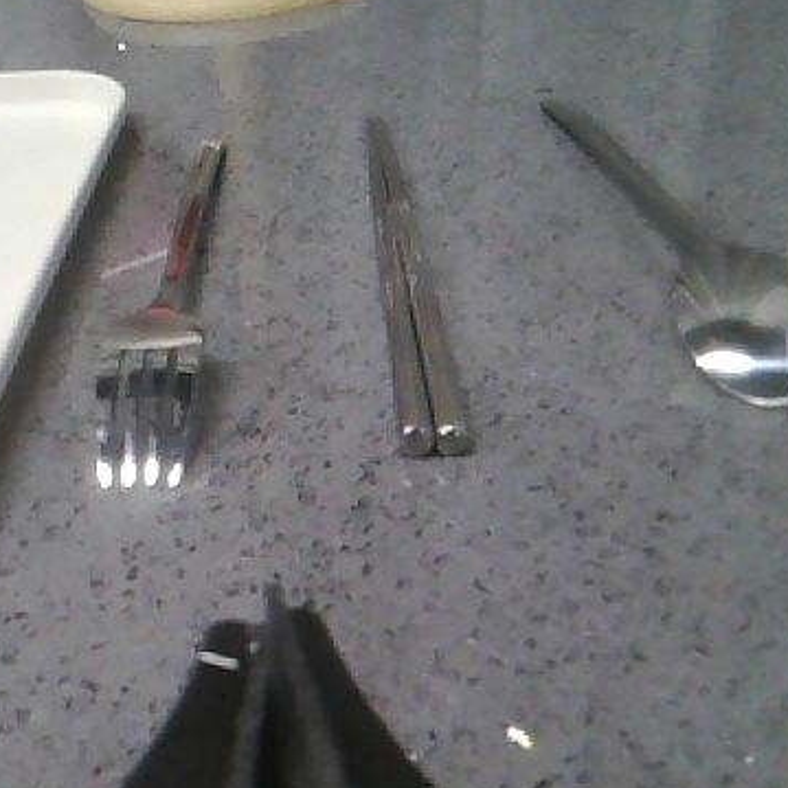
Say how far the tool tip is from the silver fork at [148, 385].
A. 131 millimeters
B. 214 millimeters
A
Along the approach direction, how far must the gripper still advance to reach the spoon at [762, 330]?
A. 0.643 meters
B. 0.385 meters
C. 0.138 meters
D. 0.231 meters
C
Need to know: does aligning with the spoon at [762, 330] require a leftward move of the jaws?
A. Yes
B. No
B
